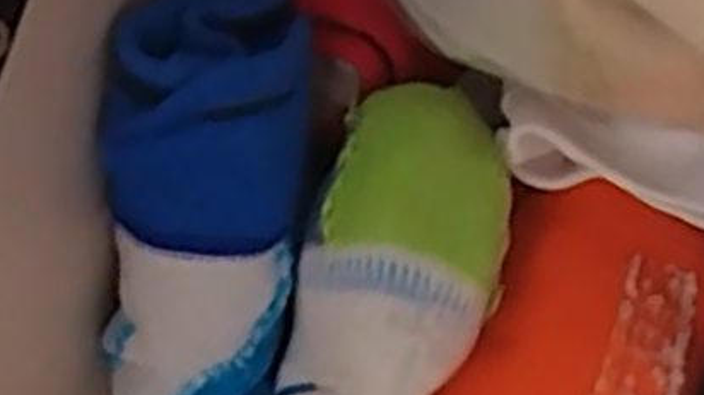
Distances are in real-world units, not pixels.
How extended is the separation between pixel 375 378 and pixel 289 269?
0.136ft

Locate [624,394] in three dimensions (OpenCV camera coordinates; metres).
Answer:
(0.071, 0.051, 0.312)

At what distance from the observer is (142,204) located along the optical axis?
0.300 meters

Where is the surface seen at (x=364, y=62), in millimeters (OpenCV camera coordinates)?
(4, -36, 322)

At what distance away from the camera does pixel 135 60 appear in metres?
0.285

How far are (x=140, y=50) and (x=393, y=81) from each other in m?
0.070

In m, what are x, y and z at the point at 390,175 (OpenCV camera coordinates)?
(0.010, -0.006, 0.300)

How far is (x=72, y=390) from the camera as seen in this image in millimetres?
330

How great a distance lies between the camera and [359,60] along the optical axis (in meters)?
0.323

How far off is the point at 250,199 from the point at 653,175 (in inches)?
3.84

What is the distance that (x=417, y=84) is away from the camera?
0.319m

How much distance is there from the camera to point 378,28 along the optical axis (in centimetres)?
32.1

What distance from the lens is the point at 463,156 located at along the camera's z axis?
0.997 feet

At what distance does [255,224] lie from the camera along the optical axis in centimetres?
30.2

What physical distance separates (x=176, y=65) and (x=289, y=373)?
98mm

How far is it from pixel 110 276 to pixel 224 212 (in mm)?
44

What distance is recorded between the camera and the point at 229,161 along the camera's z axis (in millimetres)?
293
